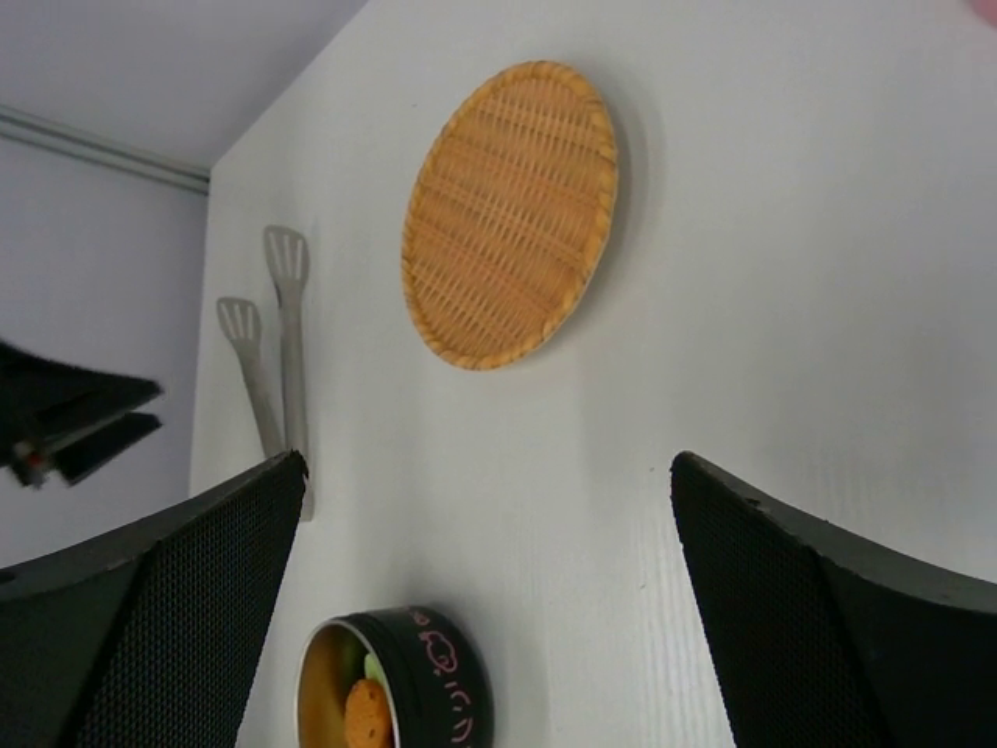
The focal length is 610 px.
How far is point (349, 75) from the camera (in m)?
0.562
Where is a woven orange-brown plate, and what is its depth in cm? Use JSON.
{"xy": [514, 195], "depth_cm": 36.0}
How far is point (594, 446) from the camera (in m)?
0.310
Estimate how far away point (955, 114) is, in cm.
21.0
